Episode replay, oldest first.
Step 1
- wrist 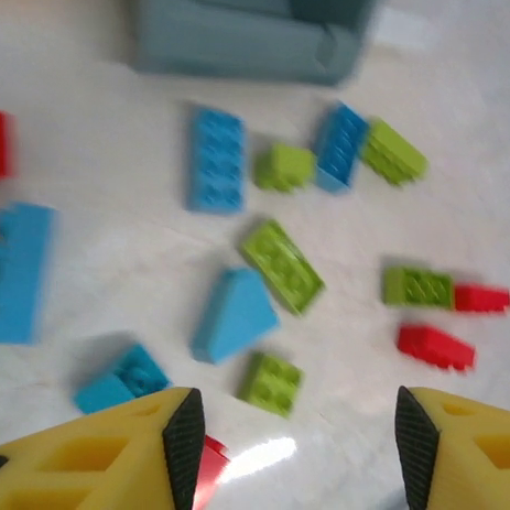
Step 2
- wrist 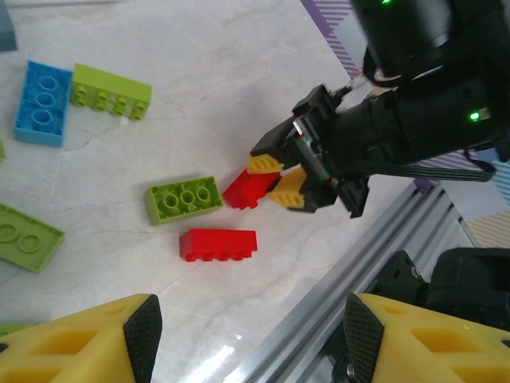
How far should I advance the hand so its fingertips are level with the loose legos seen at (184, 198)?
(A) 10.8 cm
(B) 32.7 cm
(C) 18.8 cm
C
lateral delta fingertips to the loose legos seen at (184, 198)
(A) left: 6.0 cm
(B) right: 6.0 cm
A
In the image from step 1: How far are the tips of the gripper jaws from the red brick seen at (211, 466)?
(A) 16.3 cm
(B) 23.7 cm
A
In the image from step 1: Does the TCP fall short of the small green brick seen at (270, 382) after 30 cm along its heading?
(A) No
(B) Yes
A
